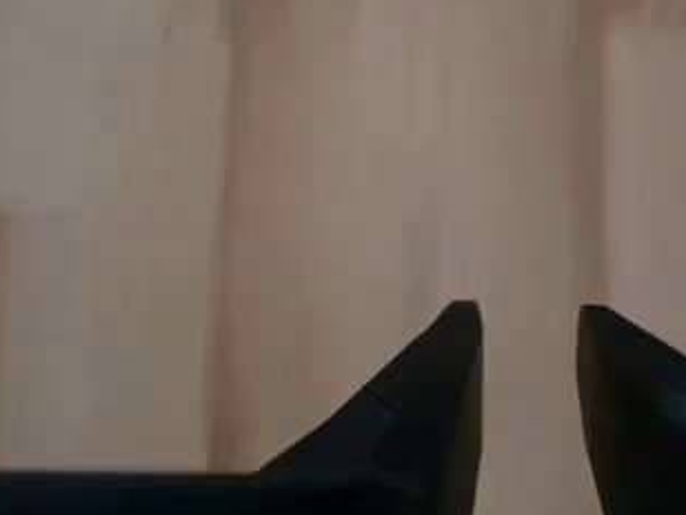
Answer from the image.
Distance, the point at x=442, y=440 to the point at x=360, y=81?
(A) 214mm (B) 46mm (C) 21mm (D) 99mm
A
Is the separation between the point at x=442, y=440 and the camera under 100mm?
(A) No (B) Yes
B
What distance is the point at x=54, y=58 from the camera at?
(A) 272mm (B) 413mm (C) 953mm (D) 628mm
A
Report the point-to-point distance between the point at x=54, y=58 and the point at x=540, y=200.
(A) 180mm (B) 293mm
A
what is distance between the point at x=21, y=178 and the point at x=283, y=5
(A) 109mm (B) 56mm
A
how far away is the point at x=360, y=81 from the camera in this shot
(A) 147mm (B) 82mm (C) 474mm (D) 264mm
D
